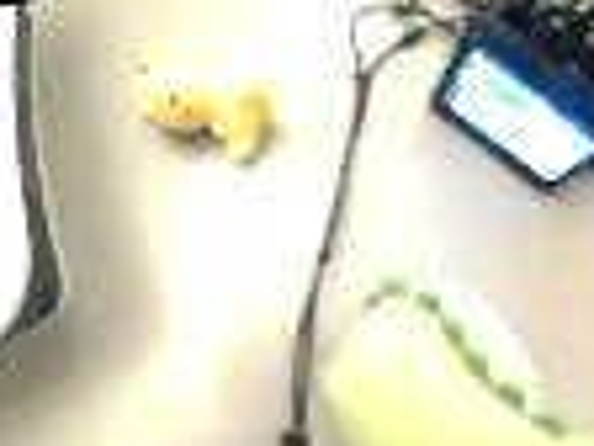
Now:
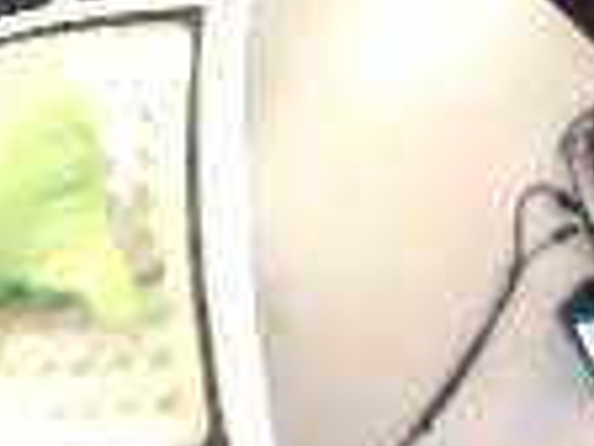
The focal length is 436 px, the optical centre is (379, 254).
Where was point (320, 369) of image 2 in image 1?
[178, 204]
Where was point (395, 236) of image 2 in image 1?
[227, 68]
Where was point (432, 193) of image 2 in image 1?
[258, 28]
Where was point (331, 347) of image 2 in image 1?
[184, 181]
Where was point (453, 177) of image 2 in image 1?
[277, 12]
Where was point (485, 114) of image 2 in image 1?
out of view
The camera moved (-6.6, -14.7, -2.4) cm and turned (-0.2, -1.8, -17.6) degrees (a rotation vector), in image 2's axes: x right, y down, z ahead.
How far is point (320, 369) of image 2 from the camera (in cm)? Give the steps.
Same point in image 1: (178, 204)
Lens distortion: too large to triangulate
Depth by eye ≈ 28.8 cm
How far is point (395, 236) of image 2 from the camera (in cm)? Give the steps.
Same point in image 1: (227, 68)
Lens distortion: too large to triangulate
Depth by eye ≈ 30.8 cm
